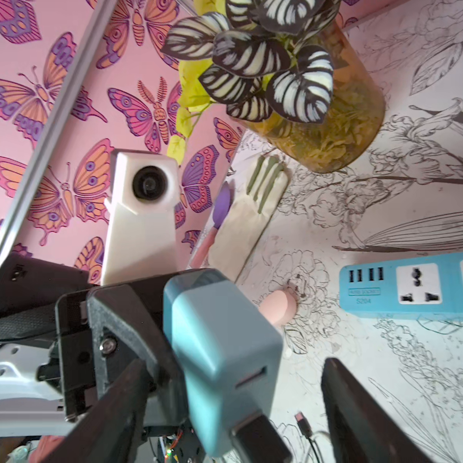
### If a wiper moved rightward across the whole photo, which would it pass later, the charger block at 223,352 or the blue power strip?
the blue power strip

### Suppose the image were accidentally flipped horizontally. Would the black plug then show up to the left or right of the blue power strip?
right

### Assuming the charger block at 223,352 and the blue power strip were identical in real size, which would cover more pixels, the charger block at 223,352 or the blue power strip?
the charger block

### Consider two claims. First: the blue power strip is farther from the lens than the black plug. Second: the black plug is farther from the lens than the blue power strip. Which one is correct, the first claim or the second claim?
the first claim

